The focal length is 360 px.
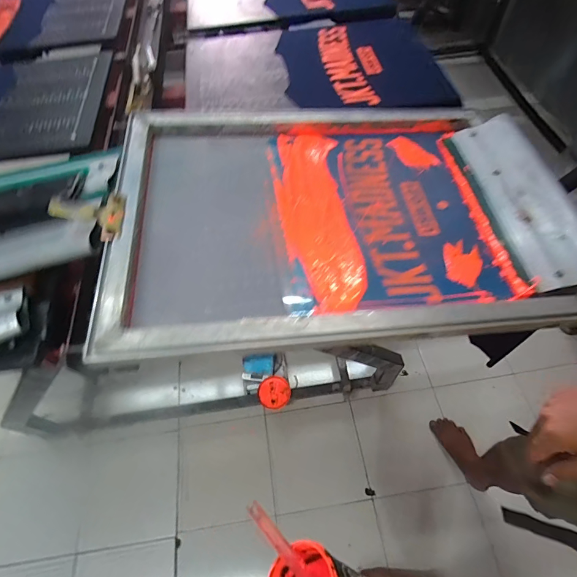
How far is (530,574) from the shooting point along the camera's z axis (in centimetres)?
91.2

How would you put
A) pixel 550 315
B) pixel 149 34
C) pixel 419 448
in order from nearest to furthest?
pixel 550 315 → pixel 149 34 → pixel 419 448

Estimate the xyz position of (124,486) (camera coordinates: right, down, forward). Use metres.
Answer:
(-0.509, 0.615, 1.112)

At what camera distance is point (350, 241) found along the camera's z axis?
53.6 cm

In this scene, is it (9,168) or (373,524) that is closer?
(9,168)

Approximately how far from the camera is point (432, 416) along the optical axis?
121.3cm

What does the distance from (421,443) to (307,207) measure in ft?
3.162

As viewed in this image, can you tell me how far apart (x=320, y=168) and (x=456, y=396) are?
3.242 feet

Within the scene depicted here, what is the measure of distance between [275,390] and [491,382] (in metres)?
0.738

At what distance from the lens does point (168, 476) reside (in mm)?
1123

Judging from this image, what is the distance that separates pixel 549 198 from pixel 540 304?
18.4cm

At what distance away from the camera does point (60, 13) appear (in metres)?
1.059

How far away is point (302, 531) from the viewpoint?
103.2cm

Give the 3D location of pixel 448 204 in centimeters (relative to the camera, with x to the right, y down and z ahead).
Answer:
(26.3, -13.8, 58.9)

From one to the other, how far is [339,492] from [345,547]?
0.138 meters

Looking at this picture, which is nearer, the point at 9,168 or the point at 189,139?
the point at 189,139

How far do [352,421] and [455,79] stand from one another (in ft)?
7.112

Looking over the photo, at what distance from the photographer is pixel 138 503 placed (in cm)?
109.7

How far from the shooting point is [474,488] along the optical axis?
106.9 cm

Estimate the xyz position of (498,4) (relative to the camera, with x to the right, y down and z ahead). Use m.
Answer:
(1.128, -1.522, 1.920)

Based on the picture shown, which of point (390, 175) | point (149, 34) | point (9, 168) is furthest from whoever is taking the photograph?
point (149, 34)

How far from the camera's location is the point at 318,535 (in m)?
1.028

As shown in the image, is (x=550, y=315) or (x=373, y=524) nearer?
(x=550, y=315)
